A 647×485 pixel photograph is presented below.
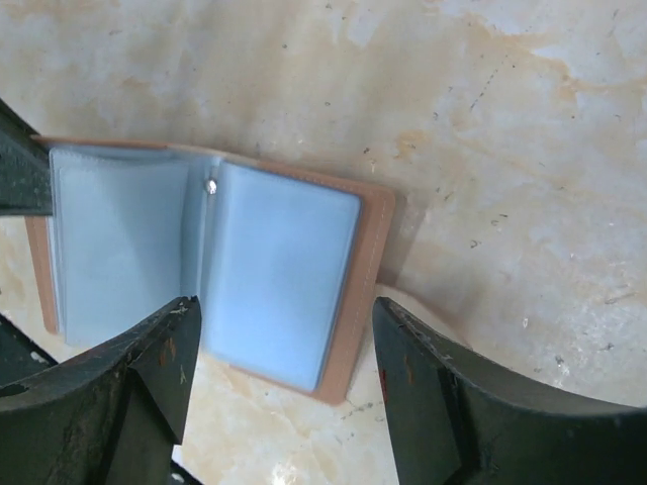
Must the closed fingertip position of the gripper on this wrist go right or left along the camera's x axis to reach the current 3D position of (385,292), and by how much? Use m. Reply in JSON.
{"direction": "right", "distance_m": 0.041}

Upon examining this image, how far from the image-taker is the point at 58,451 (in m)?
0.06

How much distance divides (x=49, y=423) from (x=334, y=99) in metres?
0.17

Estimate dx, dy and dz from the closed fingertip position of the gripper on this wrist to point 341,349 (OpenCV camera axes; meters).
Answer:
(0.022, 0.027, 0.051)

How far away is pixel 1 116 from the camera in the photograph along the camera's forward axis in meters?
0.16

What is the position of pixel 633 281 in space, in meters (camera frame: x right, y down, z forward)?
(0.113, 0.014, 0.166)

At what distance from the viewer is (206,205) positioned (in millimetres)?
188

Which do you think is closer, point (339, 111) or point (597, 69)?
point (597, 69)

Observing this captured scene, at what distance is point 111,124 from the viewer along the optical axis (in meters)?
0.24

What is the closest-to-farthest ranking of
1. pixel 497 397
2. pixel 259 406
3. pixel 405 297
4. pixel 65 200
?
pixel 497 397, pixel 65 200, pixel 405 297, pixel 259 406

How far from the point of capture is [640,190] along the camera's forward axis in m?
0.16

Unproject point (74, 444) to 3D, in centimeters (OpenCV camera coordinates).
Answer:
(-3.7, 3.0, 6.2)

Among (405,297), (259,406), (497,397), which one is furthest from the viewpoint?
(259,406)

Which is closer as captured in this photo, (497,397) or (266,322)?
(497,397)

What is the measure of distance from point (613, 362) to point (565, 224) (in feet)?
0.18

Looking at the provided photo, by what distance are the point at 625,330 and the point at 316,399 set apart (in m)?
0.13

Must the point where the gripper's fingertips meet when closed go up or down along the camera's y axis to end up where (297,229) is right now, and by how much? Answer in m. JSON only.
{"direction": "up", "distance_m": 0.027}

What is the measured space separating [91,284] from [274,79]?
125mm

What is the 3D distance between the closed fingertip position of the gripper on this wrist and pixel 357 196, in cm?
5.6

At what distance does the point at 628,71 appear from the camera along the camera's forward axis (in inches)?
6.41

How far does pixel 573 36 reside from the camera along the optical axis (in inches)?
6.60

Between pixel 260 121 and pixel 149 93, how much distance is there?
71 millimetres

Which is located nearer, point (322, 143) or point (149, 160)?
point (149, 160)

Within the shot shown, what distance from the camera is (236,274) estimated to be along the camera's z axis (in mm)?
193

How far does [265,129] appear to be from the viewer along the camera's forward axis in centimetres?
21.0

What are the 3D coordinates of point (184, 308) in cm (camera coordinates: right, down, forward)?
(-4.1, 1.9, 12.6)

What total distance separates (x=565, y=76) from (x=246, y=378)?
0.19 m
